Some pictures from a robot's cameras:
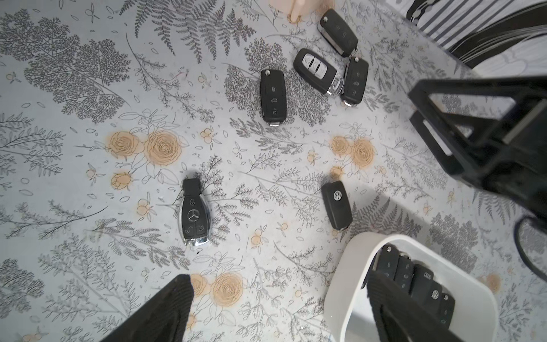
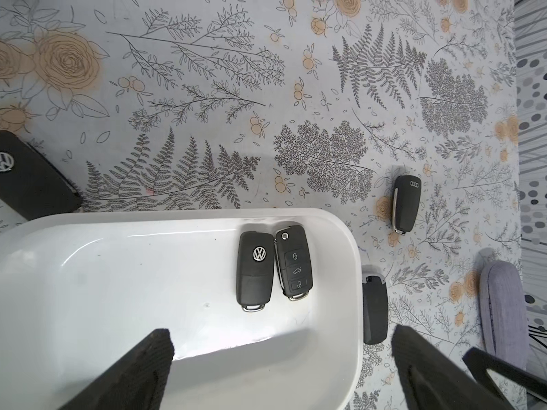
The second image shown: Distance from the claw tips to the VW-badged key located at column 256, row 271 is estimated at 0.116 m.
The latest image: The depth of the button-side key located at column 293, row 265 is 0.223 m.
